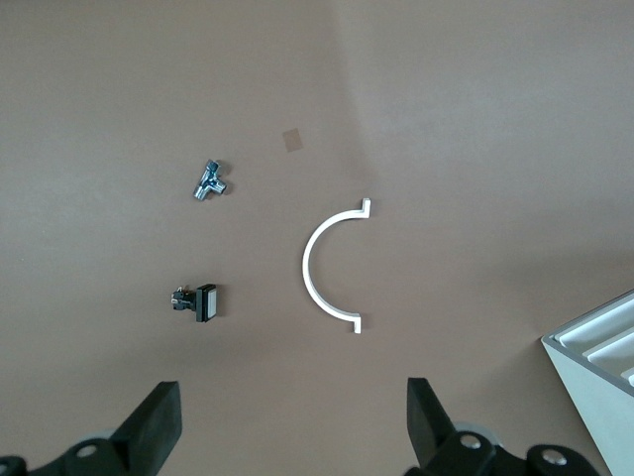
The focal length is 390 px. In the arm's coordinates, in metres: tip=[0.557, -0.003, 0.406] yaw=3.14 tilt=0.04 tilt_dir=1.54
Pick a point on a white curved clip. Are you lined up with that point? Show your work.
White curved clip: at (353, 213)
Going straight down, the gripper lands at: (313, 248)
Error right in the picture ≈ 0.058 m
Error up in the picture ≈ 0.051 m
Picture right, in the arm's axes = (cos(yaw), sin(yaw)) = (cos(3.14), sin(3.14)) = (-1.000, 0.002)
Picture up, in the arm's axes = (-sin(yaw), cos(yaw)) = (-0.002, -1.000)
Move = error right · picture right + error up · picture up = 0.058 · (-1.000, 0.002) + 0.051 · (-0.002, -1.000) = (-0.058, -0.051) m
New position = tip + move = (0.557, -0.003) + (-0.058, -0.051) = (0.499, -0.054) m
Distance to move = √((-0.058)² + (-0.051)²) = 0.077 m
Lined up (within 0.02 m)? 0.077 ≥ 0.02, so no
